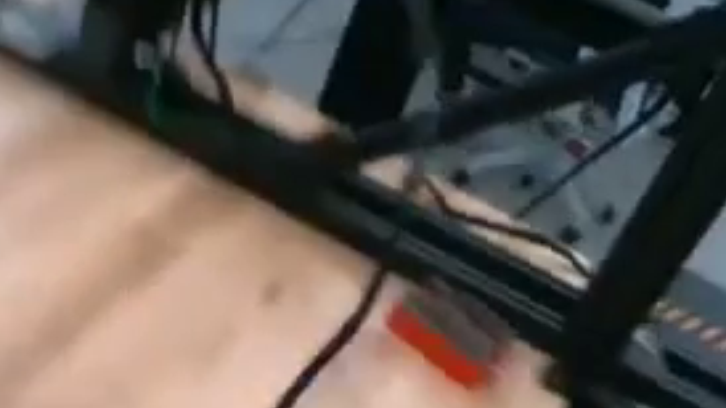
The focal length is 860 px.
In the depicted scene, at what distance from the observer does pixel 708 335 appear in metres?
2.466

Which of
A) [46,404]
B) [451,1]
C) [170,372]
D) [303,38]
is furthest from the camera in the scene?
[303,38]

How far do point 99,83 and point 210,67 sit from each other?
0.265ft

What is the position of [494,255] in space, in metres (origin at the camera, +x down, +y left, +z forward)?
(0.036, -0.090, 0.588)

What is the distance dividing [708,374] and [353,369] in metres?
0.263

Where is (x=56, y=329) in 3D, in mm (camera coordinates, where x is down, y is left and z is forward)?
(57, 138, 392)

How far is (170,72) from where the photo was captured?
0.605m

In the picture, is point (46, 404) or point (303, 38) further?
point (303, 38)

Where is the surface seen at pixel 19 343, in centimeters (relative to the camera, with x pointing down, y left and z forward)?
(6.1, 14.9, 37.6)

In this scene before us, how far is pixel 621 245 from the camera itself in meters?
0.509

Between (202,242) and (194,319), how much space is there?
0.073 m

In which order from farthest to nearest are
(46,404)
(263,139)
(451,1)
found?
(451,1), (263,139), (46,404)

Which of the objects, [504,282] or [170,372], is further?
[504,282]

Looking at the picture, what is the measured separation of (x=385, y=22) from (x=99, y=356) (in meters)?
0.636

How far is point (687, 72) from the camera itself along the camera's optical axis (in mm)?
473

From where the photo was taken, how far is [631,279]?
0.504 meters

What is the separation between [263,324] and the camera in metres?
0.455

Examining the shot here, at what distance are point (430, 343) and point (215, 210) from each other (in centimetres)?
15.6

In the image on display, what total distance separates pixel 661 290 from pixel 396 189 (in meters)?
0.215

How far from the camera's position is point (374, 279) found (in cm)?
53.9

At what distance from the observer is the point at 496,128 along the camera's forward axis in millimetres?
511

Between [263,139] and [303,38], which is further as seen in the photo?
[303,38]

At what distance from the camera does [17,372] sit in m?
0.361
